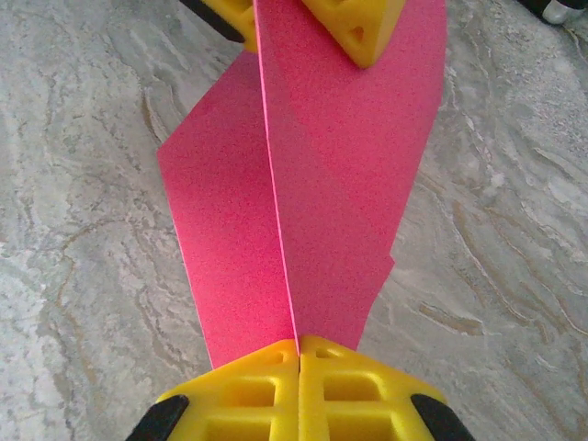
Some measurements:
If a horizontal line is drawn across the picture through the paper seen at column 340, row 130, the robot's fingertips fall below it.
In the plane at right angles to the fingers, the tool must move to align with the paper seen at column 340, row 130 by 1.3 centimetres to the right and 5.0 centimetres up.
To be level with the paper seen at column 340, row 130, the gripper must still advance 4.0 centimetres.
